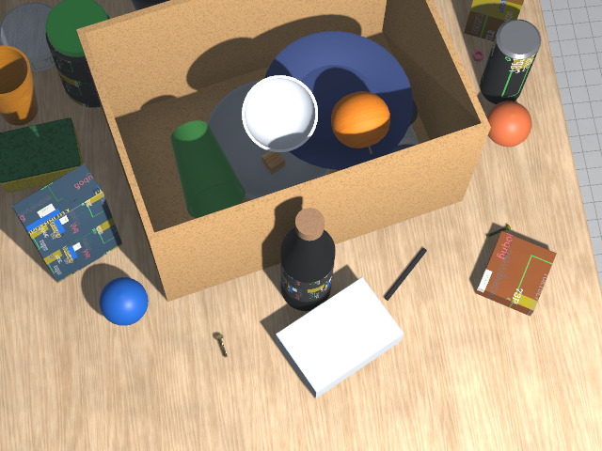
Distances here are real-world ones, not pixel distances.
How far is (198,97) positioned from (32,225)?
331 mm

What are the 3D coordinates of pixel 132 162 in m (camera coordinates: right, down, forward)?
(-0.209, -0.078, 1.528)

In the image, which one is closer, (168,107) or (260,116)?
(260,116)

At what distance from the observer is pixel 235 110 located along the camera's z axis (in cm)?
153.3

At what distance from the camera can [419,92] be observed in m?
1.520

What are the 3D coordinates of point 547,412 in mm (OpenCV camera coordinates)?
(286, 217, 1434)

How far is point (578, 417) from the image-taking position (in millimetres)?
1432

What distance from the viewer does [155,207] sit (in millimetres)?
1509

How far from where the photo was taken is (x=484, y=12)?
5.044 ft

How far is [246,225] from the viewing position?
4.339 ft

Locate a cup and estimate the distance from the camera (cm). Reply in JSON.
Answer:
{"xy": [10, 77], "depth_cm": 152.4}

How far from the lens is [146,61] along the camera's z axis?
1.450 meters

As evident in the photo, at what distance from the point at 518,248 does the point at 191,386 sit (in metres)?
0.420

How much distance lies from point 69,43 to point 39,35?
14.8cm

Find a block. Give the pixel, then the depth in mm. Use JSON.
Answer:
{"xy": [273, 162], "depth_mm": 1505}

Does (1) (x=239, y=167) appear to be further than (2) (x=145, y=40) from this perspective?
Yes

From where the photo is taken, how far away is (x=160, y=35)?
140.6 cm

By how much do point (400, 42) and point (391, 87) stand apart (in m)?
0.116
